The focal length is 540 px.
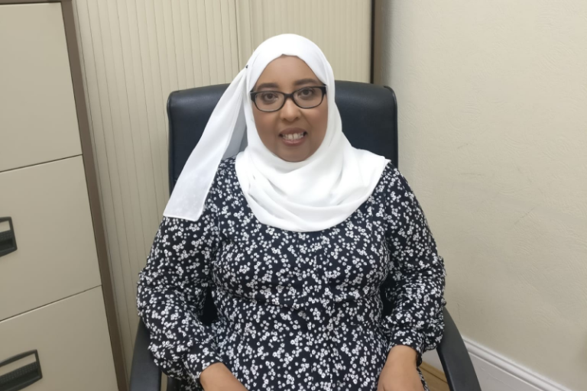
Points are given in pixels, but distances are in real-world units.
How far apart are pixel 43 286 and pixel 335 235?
0.71 metres

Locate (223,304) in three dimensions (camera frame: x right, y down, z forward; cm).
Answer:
(-16, 25, 125)

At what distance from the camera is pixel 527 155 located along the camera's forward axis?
1549 mm

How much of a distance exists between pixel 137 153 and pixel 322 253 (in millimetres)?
625

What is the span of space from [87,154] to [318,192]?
557mm

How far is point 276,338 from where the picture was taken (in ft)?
3.84

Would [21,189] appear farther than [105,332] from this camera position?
No

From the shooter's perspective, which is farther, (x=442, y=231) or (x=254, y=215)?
(x=442, y=231)

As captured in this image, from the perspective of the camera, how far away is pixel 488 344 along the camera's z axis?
5.94 ft

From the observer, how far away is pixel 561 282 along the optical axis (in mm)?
1560

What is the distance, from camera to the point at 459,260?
182 cm

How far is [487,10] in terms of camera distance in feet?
5.06

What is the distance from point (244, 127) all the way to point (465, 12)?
761mm

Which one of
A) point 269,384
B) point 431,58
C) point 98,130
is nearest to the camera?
point 269,384

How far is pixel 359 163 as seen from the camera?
1.32 m

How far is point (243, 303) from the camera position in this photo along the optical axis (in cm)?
122

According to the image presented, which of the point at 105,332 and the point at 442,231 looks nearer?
the point at 105,332

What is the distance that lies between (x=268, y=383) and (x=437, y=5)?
1.21 metres

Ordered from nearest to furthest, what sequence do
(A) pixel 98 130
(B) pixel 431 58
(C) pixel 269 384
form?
(C) pixel 269 384 → (A) pixel 98 130 → (B) pixel 431 58

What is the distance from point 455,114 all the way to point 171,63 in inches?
34.3

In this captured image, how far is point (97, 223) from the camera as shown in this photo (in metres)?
1.36

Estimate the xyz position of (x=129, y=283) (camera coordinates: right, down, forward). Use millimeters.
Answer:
(-478, 257, 1587)

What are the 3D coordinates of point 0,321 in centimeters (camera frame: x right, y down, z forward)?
(-67, 29, 124)
